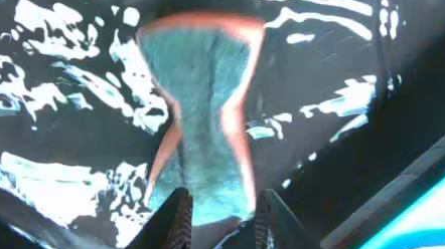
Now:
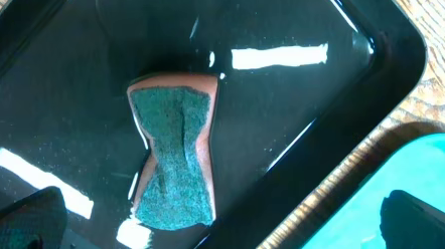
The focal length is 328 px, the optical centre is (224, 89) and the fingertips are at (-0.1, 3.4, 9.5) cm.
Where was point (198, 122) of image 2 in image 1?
[234, 81]
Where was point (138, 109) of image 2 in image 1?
[151, 60]
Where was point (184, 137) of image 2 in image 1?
[212, 99]
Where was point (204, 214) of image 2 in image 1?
[239, 204]
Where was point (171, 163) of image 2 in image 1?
[196, 137]
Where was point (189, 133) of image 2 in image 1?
[219, 94]
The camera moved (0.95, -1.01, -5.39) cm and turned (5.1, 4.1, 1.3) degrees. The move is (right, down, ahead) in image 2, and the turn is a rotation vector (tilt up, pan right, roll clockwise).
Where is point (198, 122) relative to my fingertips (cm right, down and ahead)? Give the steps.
In image 1: (234, 81)
Lens distortion: small
Without the rotation = (234, 81) rotated by (-5.1, -4.1, -1.3) degrees = (211, 110)
Disparity in x = 211 - 198 = 13 px
Pixels from centre = 211 - 224 = -13 px
Depth = (focal length × move right - pixels from centre × move ahead) / disparity = (328 × 0.95 - (-13) × (-5.39)) / 13 = (311.6 - 70.07) / 13 = 241.53 / 13 = 18.6 cm
Right of the camera = (x - centre x) × depth / focal length = (198 - 224) × 18.6 / 328 = -1.5 cm
Down from the camera = (y - centre y) × depth / focal length = (122 - 89) × 18.6 / 328 = 1.9 cm
From the fingertips = (right, down, depth) - fingertips = (-1.5, 1.9, 18.6) - (-0.1, 3.4, 9.5) = (-1.4, -1.5, 9.1) cm
If I closed now, would that point be between the fingertips? no
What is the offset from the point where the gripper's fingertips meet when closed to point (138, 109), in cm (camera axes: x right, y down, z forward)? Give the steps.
In image 1: (151, 60)
Lens distortion: small
Without the rotation = (151, 60) rotated by (-5.1, -4.1, -1.3) degrees = (126, 91)
Disparity in y = 91 - 109 = -18 px
Pixels from centre = 91 - 89 = 2 px
Depth = (focal length × move down - pixels from centre × move ahead) / disparity = (328 × (-1.01) - 2 × (-5.39)) / (-18) = (-331.28 - (-10.78)) / (-18) = -320.5 / (-18) = 17.8 cm
Right of the camera = (x - centre x) × depth / focal length = (138 - 224) × 17.8 / 328 = -4.7 cm
Down from the camera = (y - centre y) × depth / focal length = (109 - 89) × 17.8 / 328 = 1.1 cm
From the fingertips = (right, down, depth) - fingertips = (-4.7, 1.1, 17.8) - (-0.1, 3.4, 9.5) = (-4.6, -2.3, 8.3) cm
If I closed now, would that point be between the fingertips? no
